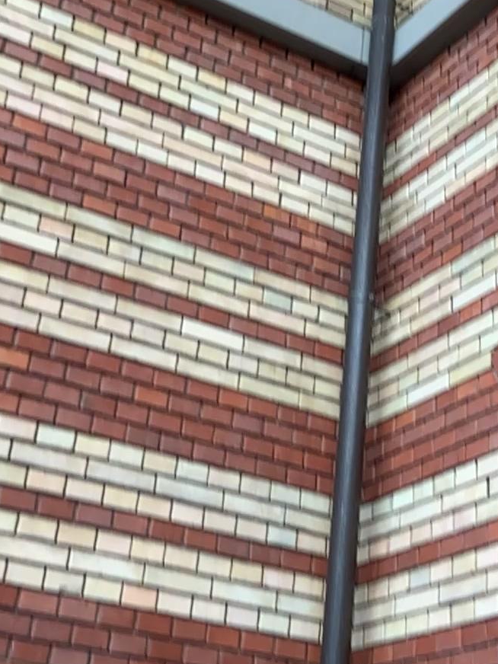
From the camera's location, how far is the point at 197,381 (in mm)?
4346

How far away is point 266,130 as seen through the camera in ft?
15.8

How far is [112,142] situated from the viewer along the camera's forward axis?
445 cm

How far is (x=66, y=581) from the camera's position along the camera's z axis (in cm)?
392

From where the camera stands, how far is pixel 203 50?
15.6 feet

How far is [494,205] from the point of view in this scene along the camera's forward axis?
4.21m

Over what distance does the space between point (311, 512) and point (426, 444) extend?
1.58 ft

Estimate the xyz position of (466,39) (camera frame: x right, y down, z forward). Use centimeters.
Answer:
(87, -117, 475)

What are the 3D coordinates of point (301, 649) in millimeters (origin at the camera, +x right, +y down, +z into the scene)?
(178, 1037, 4198)

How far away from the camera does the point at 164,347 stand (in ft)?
14.2

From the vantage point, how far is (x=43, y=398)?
4039 millimetres

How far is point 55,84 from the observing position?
439 centimetres

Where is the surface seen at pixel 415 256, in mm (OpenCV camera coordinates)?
(633, -286, 4639)
